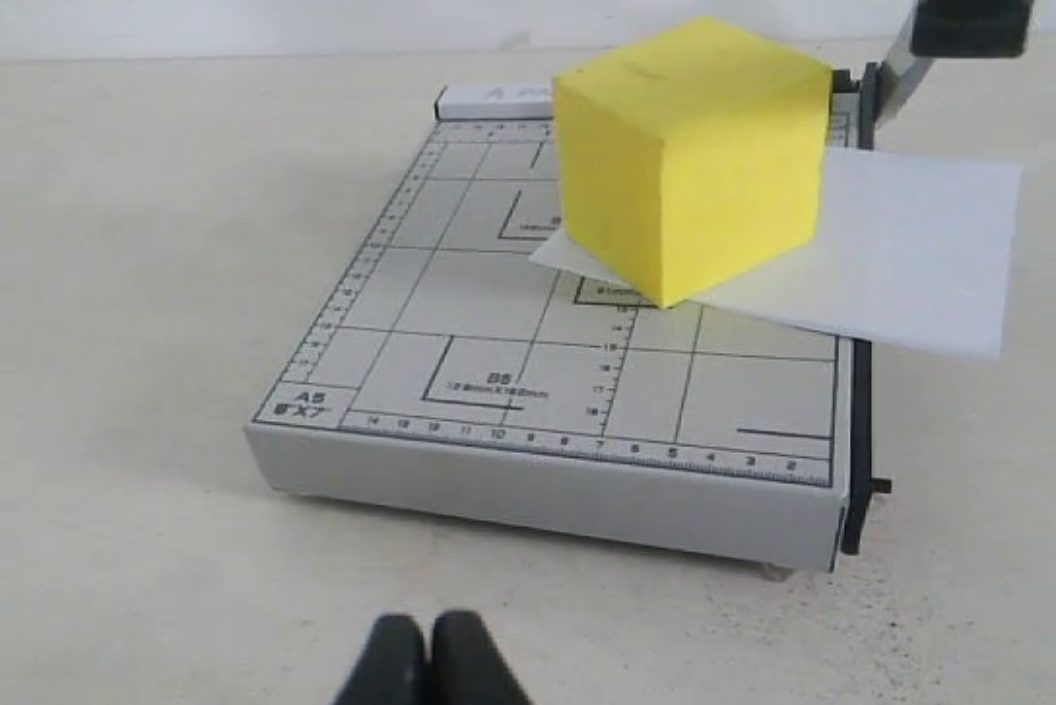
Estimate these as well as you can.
Since the yellow cube at 692,131 won't move, the paper at 903,267 must go to the left in the image to meet it.
Toward the paper at 903,267, the yellow cube at 692,131 must move in the image in this vertical direction: down.
